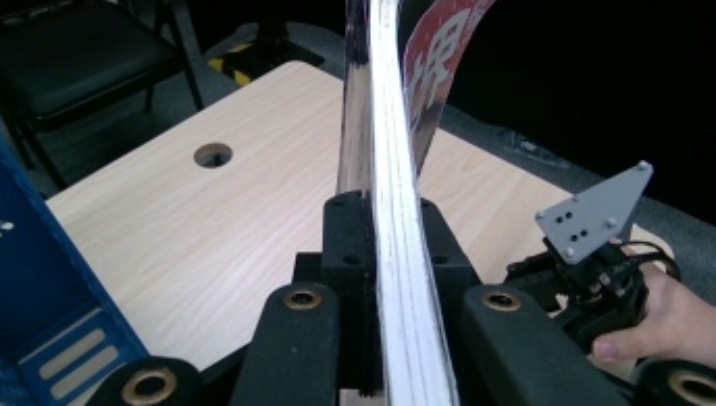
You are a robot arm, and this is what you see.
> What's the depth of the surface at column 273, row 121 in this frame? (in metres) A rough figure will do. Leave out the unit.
0.64
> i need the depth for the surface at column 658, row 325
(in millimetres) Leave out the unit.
323
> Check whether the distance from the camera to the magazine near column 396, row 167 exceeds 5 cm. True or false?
true
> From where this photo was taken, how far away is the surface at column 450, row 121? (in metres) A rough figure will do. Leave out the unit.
1.60
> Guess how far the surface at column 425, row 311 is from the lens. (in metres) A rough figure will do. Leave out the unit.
0.07
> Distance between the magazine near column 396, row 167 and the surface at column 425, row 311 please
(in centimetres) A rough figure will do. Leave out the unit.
3
